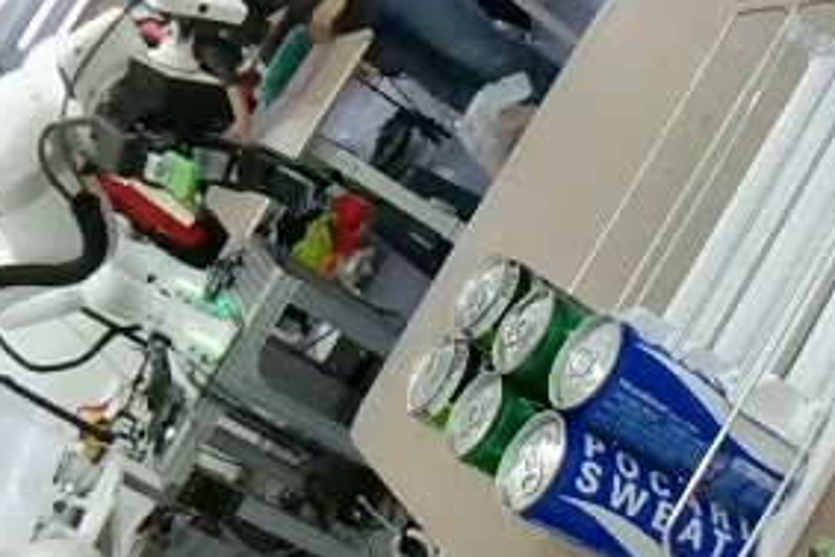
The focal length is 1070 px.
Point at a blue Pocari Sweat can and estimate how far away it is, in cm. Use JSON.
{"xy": [624, 390], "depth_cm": 48.4}
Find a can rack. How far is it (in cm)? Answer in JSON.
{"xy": [801, 296], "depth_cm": 61.9}
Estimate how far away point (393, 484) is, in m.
0.97
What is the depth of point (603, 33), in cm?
113.9
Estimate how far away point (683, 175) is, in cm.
82.5
